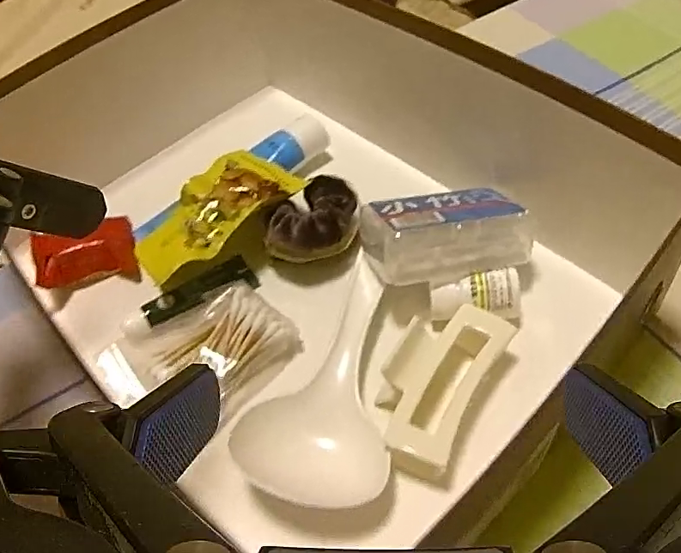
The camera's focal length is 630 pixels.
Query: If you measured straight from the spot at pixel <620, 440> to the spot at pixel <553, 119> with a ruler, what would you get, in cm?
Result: 23.6 centimetres.
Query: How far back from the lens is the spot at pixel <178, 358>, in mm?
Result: 330 millimetres.
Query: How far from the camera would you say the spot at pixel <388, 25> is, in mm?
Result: 352 millimetres.
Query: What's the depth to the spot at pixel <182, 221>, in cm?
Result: 40.1 centimetres.
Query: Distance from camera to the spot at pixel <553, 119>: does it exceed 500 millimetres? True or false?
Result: False.
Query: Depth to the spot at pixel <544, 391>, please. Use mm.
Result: 317 millimetres.
